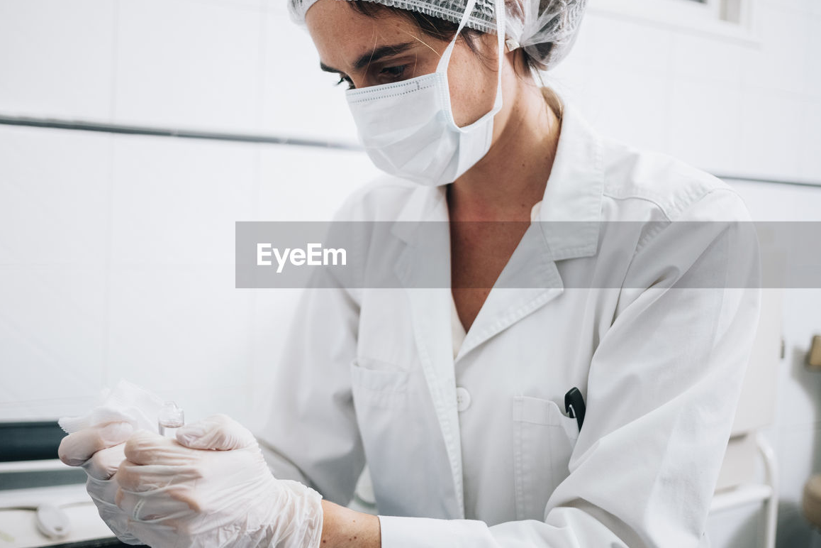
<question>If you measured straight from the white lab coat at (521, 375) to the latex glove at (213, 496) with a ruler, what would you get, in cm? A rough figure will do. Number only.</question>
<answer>28</answer>
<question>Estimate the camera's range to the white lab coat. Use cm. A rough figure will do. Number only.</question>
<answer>65</answer>
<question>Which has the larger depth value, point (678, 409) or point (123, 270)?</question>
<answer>point (123, 270)</answer>
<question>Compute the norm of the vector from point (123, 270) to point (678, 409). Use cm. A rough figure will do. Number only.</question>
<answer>65</answer>
